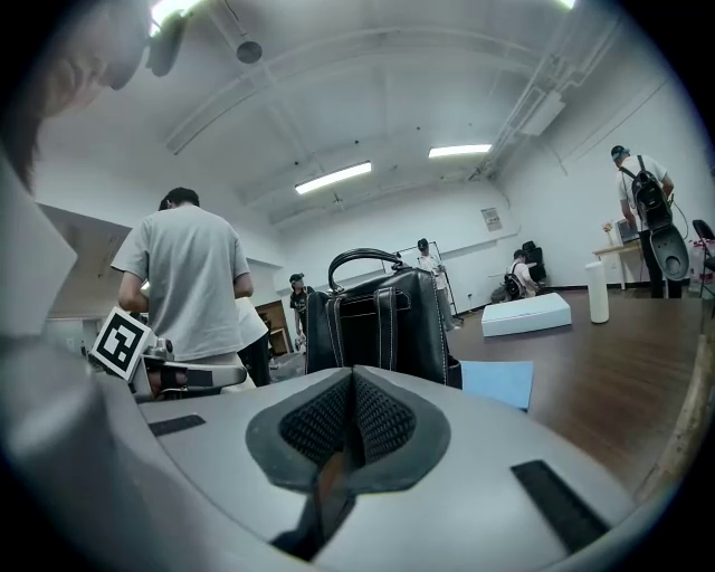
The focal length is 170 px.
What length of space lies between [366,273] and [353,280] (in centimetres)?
32.8

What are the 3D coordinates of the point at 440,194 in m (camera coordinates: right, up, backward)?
(1.882, 1.987, -3.325)

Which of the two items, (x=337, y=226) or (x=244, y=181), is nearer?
(x=244, y=181)

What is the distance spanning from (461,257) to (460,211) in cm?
104.7

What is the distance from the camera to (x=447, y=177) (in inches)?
121.30

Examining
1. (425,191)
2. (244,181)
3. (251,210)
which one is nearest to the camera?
(244,181)

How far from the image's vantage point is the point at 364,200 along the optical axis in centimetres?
354.1

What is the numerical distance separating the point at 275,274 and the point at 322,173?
8.109 feet

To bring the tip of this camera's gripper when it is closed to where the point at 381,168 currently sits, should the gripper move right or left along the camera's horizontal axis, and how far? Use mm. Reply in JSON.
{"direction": "right", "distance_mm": 474}

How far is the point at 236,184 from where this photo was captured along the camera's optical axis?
2.322 m

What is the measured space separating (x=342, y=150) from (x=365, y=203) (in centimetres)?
136.7

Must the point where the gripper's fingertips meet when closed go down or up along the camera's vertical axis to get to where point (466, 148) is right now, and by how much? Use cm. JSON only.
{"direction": "up", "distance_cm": 214.6}

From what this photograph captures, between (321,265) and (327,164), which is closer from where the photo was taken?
(327,164)

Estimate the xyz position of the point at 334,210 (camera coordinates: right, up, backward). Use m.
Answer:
(-0.511, 1.636, -3.616)

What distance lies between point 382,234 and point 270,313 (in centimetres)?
303.7

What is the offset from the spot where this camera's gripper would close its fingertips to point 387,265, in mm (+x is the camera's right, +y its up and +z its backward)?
(606, 407, -3229)

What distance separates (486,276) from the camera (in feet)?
10.322

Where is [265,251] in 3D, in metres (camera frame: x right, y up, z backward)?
(-1.860, 0.629, -3.140)

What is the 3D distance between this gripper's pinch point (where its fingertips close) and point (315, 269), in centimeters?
369.7

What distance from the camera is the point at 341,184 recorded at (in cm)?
308.4

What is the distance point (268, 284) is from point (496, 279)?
5.120 metres

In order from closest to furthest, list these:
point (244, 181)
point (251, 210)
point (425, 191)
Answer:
point (244, 181) < point (251, 210) < point (425, 191)

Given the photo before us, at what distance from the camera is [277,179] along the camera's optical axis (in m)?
2.552

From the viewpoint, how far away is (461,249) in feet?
10.628

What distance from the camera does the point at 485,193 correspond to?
10.420 ft

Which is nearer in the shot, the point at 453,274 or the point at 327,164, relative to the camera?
the point at 327,164

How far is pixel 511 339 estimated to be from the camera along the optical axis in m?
0.428
